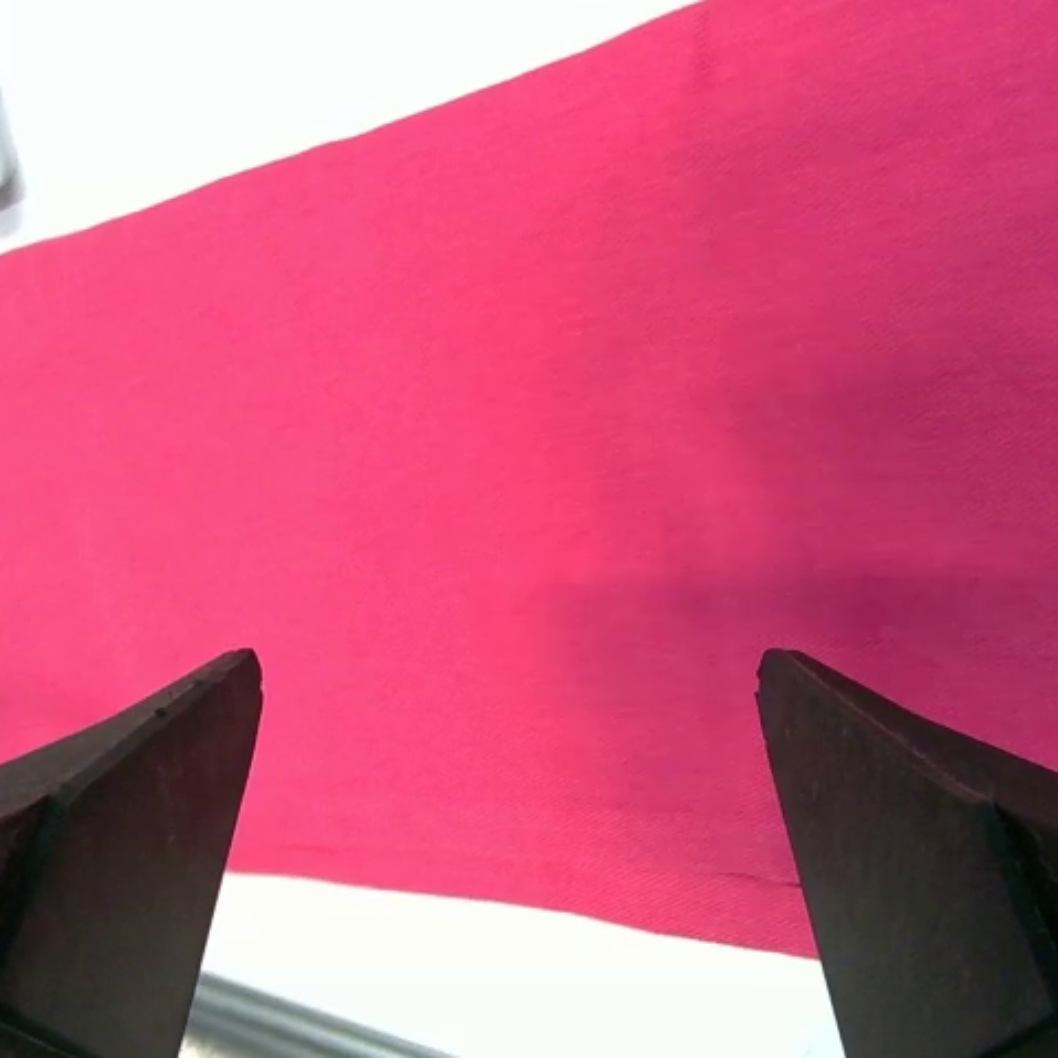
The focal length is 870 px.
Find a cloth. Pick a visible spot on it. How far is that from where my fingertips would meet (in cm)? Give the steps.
Where the fingertips would meet: pixel (503, 671), depth ≈ 14.9 cm
Cloth: pixel (752, 329), depth ≈ 19.3 cm
Forward = object depth - fingertip depth = 19.3 - 14.9 = 4.4 cm
Right of the fingertips ≈ 5.5 cm
Down from the fingertips ≈ -6.9 cm
Total distance = √(forward² + right² + down²) = √(4.4² + 5.5² + (-6.9)²) = 9.9 cm
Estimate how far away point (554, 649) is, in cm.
23.9
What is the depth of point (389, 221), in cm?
23.7
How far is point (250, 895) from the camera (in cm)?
34.9
